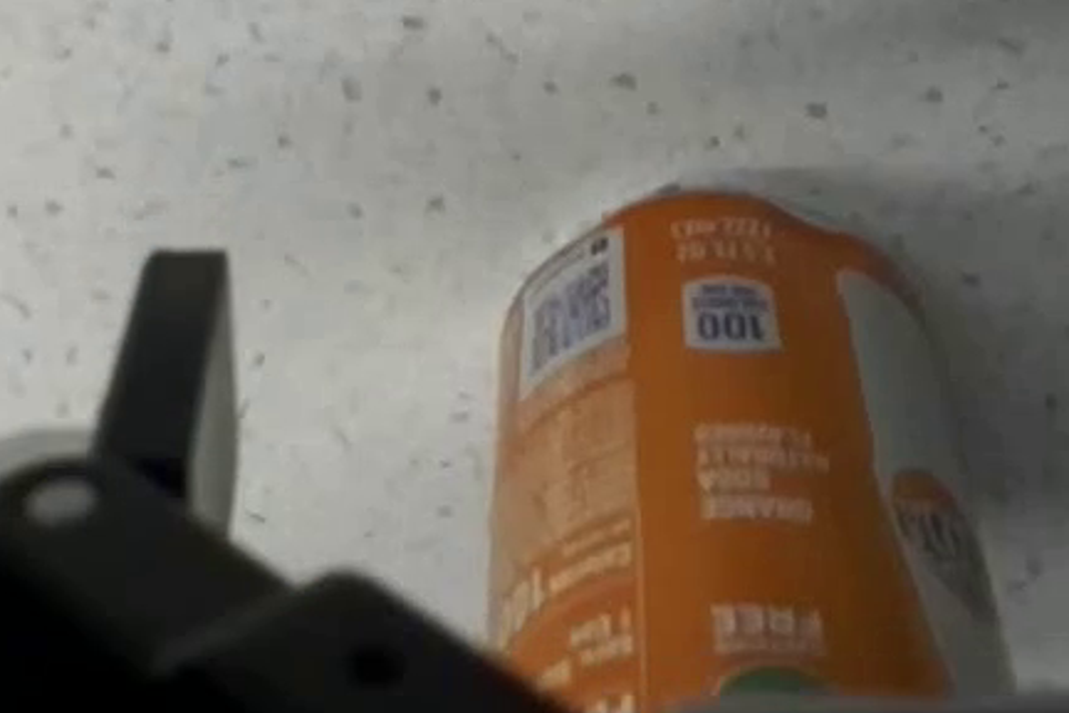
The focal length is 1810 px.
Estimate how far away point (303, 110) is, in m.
0.236
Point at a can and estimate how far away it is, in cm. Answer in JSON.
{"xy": [731, 526], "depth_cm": 18.2}
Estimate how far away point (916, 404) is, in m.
0.208
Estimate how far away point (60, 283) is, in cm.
25.4
